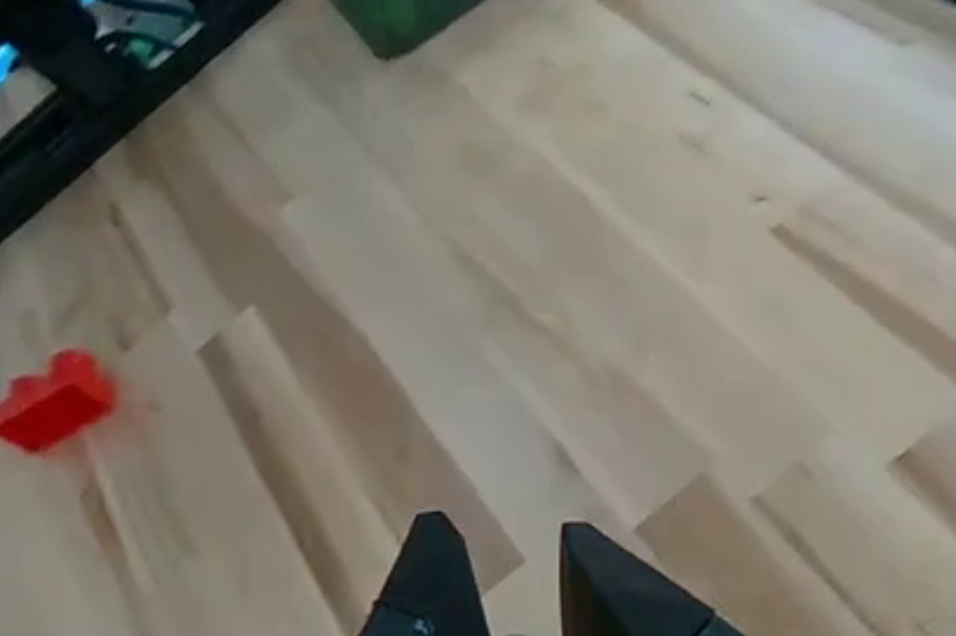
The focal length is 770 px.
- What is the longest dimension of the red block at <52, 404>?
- Somewhere around 2.7 inches.
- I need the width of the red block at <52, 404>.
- The red block at <52, 404>: about 1.5 inches.
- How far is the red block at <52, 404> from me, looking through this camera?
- 17.4 inches, roughly.
